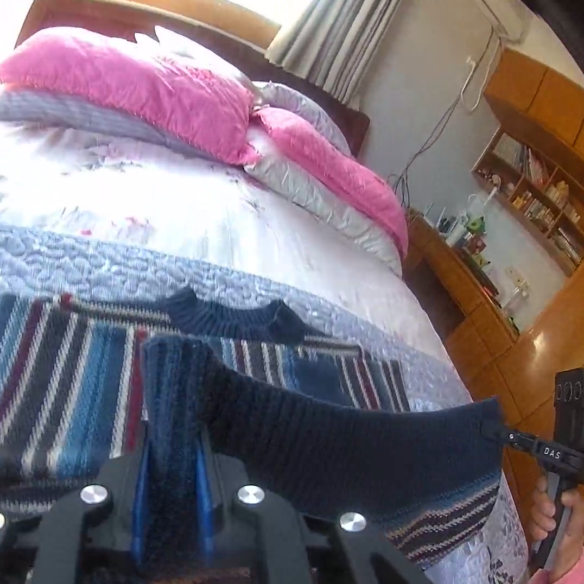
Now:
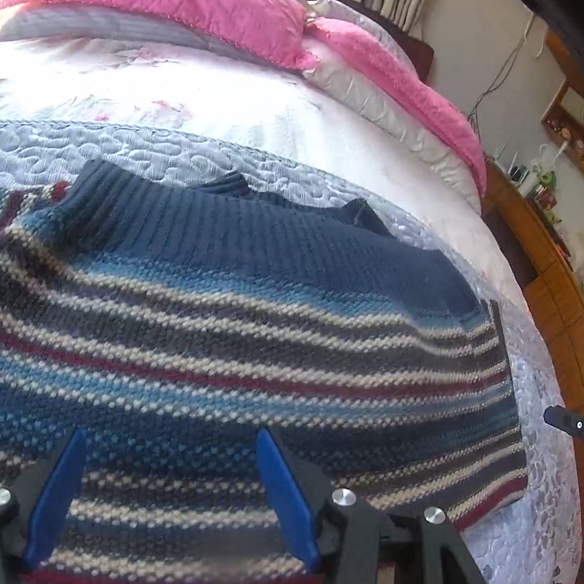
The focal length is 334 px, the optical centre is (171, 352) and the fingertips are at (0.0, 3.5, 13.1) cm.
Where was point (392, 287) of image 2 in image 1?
[303, 375]
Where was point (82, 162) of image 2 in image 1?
[76, 274]
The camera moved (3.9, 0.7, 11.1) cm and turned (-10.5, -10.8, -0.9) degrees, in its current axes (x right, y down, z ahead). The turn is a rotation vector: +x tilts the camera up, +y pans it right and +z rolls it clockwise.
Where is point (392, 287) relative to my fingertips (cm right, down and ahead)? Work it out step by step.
Same point in image 1: (303, 375)
Lens distortion: too large to triangulate
Depth by eye: about 22.0 cm
Right of the camera: about 17.6 cm
Down from the camera: about -5.2 cm
From the fingertips = (right, down, depth) - fingertips = (17.6, -5.2, 22.0) - (0.0, 3.5, 13.1) = (17.6, -8.7, 8.9) cm
Is that point where the fingertips would close? no
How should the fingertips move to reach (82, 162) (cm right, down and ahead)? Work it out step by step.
Same point in image 1: (76, 274)
Lens distortion: too large to triangulate
Depth by eye: about 24.7 cm
Right of the camera: about -7.7 cm
Down from the camera: about -16.5 cm
From the fingertips = (right, down, depth) - fingertips = (-7.7, -16.5, 24.7) - (0.0, 3.5, 13.1) = (-7.7, -20.0, 11.6) cm
Is that point where the fingertips would close? no
